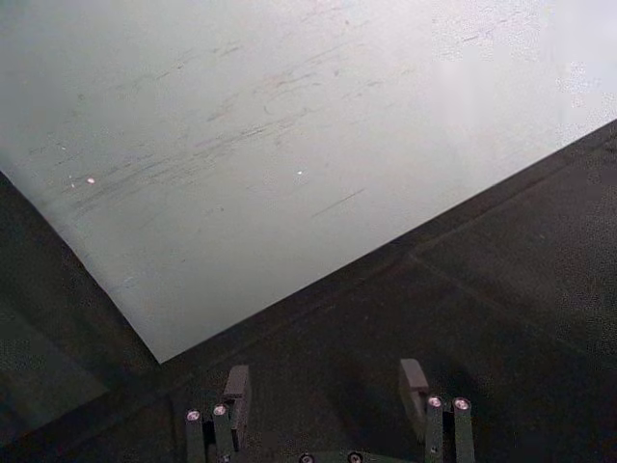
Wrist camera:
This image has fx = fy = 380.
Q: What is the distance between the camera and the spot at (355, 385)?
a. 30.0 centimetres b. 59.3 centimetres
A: a
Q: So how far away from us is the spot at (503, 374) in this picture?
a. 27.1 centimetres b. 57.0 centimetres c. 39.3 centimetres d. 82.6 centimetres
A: a
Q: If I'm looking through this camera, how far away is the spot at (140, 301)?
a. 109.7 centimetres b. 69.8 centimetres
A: b
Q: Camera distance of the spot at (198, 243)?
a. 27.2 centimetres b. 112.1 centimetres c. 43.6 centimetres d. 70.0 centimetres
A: d
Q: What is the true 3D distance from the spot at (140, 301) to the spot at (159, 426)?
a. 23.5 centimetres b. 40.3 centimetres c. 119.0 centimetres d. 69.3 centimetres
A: b
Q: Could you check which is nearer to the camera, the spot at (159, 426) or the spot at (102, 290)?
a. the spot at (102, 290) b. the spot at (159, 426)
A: b
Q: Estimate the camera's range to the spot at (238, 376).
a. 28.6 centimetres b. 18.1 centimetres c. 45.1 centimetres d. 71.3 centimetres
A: b
